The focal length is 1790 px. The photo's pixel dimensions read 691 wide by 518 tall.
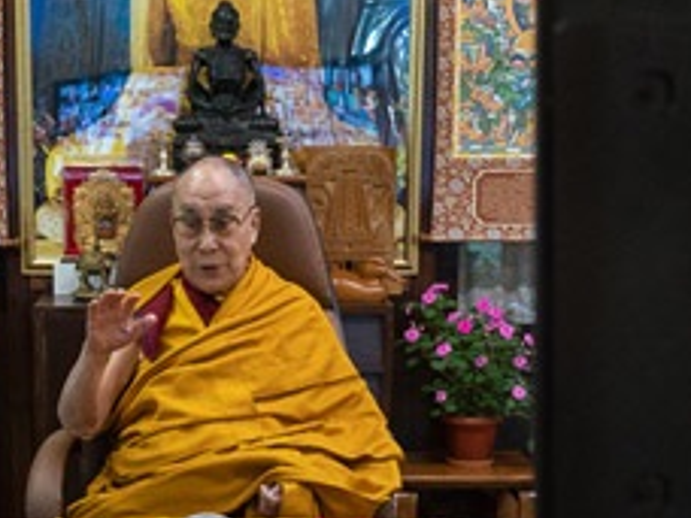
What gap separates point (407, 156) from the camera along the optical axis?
469 centimetres

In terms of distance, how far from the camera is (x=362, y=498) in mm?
3019

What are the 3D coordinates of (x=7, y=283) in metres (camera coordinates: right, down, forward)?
(-0.89, 0.06, 4.69)

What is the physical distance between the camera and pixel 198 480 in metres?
2.99

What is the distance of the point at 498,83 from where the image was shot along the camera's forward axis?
4.70 metres

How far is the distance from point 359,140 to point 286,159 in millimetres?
218

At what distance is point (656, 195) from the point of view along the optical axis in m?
0.53

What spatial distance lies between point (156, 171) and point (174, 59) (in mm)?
322

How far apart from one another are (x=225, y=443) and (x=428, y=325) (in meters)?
1.68

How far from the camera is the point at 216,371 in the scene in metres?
3.15

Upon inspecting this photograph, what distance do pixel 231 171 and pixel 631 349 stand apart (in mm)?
2732

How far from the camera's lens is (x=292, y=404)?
3129 millimetres

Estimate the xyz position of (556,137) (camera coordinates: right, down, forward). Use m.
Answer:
(0.06, -0.04, 0.53)

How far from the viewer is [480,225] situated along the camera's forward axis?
4.72 m

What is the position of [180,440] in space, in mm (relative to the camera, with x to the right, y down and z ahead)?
(-283, 311, 3041)

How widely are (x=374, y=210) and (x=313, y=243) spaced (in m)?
1.13

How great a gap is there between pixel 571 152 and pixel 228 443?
8.35 ft

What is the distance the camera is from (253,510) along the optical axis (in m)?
2.98
